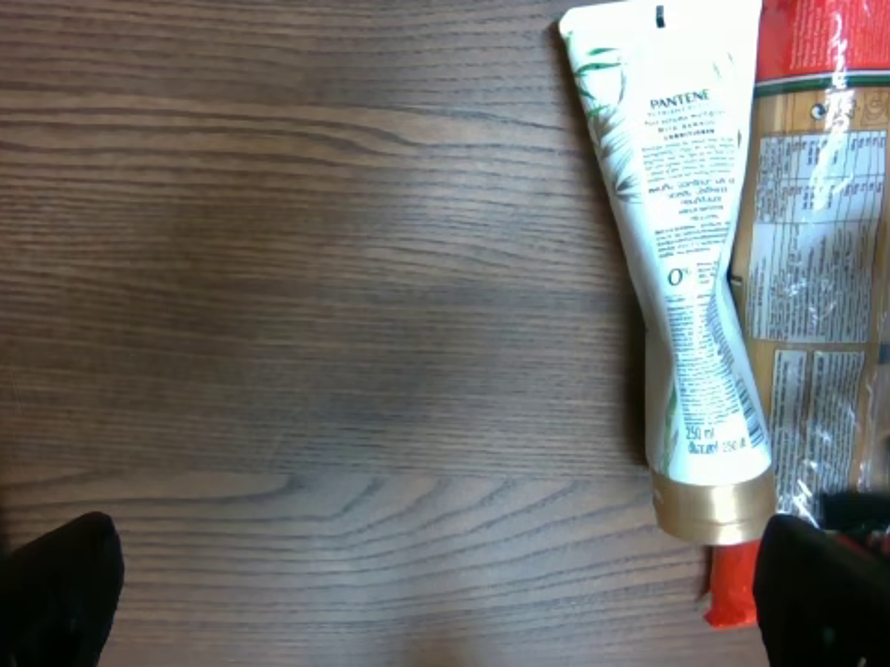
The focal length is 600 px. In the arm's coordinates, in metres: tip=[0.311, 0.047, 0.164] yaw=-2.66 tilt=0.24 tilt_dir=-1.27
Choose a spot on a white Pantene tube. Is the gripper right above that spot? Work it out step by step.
White Pantene tube: pixel (662, 54)
Going straight down, the gripper lands at: (410, 326)
Offset right in the picture: about 0.092 m
Offset up in the picture: about 0.107 m
Picture right, in the arm's axes = (cos(yaw), sin(yaw)) = (cos(-2.66), sin(-2.66)) = (-0.886, -0.463)
Picture up, in the arm's axes = (-sin(yaw), cos(yaw)) = (0.463, -0.886)
Move = offset right * picture right + offset up * picture up = 0.092 * (-0.886, -0.463) + 0.107 * (0.463, -0.886) = (-0.032, -0.137) m
New position = tip + move = (0.311, 0.047) + (-0.032, -0.137) = (0.279, -0.090) m
Length of the move = sqrt((-0.032)^2 + (-0.137)^2) = 0.141 m
Lined up (within 0.02 m)? 0.141 >= 0.02, so no
